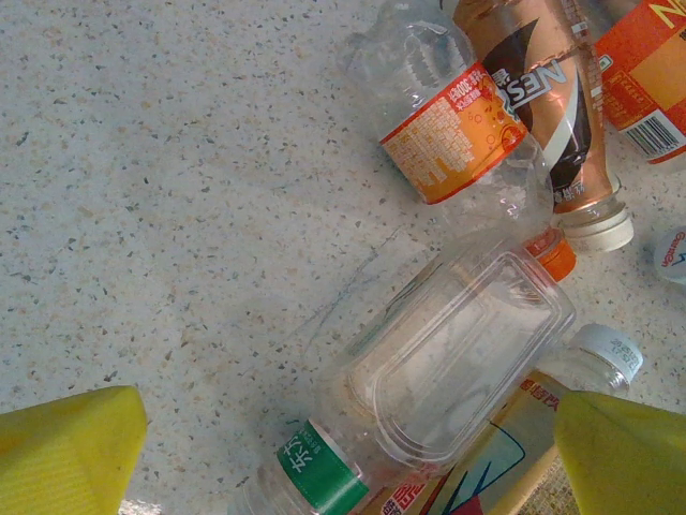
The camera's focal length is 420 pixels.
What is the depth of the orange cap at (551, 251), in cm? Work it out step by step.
True size ≈ 2.3 cm
Edges: (541, 236), (567, 274)
Size in pixels = √((567 − 541)² + (274 − 236)²) = 46 px
Depth = focal length × true size ÷ size in pixels = 420 × 2.3 ÷ 46 = 21.0 cm
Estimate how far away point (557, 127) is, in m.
0.203
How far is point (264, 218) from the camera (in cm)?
21.2
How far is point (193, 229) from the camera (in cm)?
20.5
